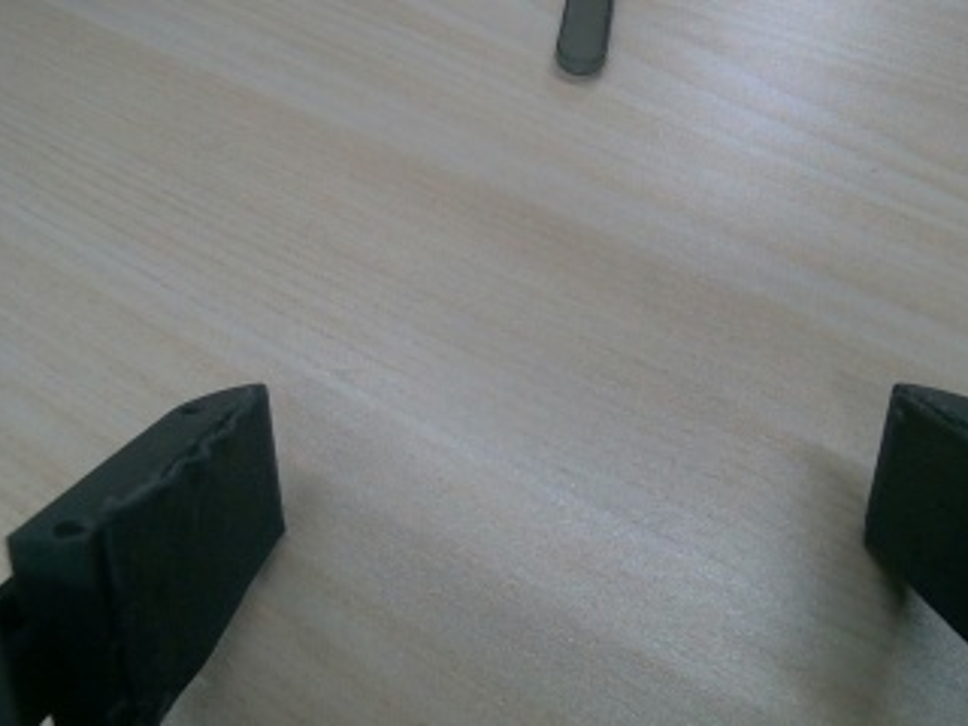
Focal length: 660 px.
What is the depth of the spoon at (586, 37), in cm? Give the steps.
Physical size ≈ 1.1 cm
Endpoints: (558, 33), (605, 41)
Size in pixels = √((605 - 558)² + (41 - 33)²) = 48 px
Depth = focal length × physical size / size in pixels = 660 × 1.1 / 48 = 15.1 cm
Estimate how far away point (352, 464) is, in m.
0.105
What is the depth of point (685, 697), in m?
0.090
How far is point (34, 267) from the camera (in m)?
0.123
